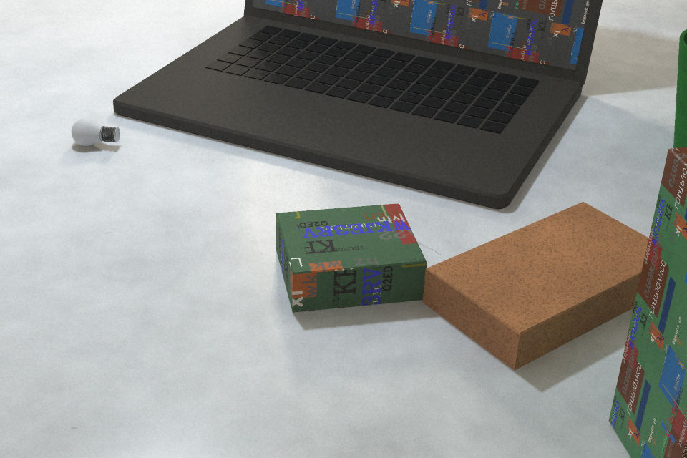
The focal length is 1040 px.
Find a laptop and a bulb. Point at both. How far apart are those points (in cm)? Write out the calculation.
Laptop: at (386, 87), depth ≈ 86.6 cm
Bulb: at (93, 132), depth ≈ 77.9 cm
Gap in the image plane ≈ 22.7 cm
Depth gap = 86.6 - 77.9 = 8.7 cm
Straight-line distance = √(gap in the image plane² + depth gap²) = √(22.7² + 8.7²) = 24.3 cm
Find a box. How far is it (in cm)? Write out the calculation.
Pixel: (348, 257)
Edges: (280, 263), (420, 249)
Span in the image = √((420 - 280)² + (263 - 249)²) = 141 px
Actual span ≈ 8.6 cm
Depth = focal length · actual span / span in the image = 1040 · 8.6 / 141 = 63.4 cm
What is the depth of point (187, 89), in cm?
85.4
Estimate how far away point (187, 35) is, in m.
0.985
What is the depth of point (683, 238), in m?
0.455
